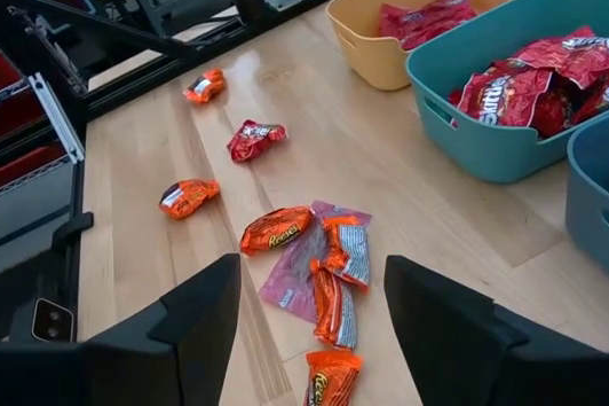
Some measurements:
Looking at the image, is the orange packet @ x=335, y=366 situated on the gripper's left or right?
right
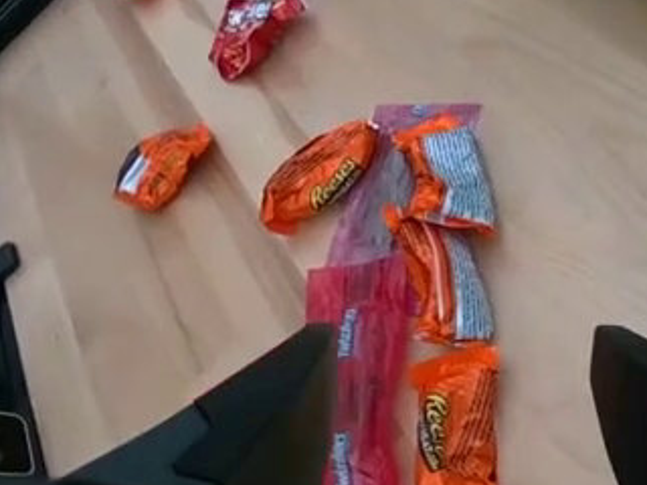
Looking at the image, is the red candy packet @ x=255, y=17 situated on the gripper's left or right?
left
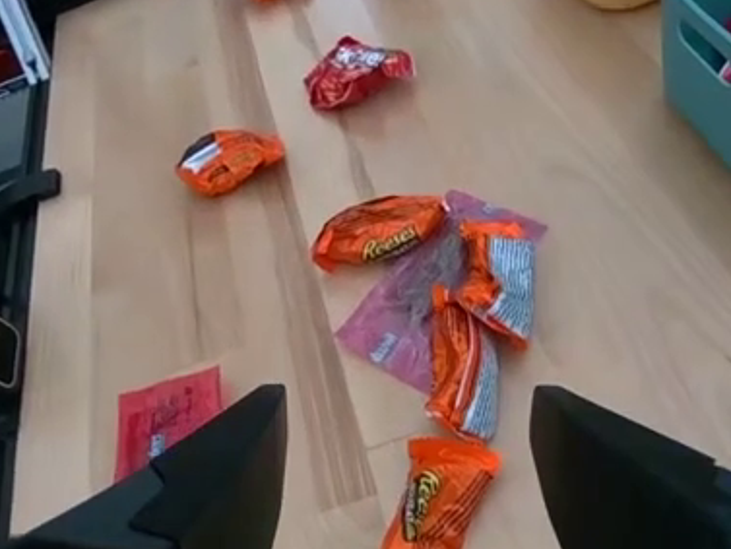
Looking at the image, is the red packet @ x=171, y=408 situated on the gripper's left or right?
left
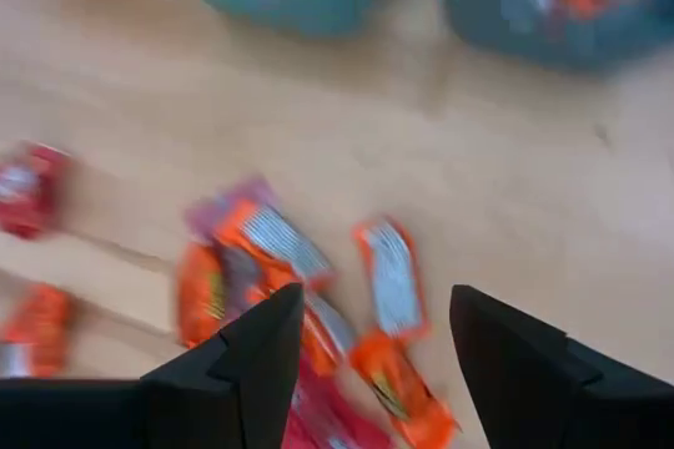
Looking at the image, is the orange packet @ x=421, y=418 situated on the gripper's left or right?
right
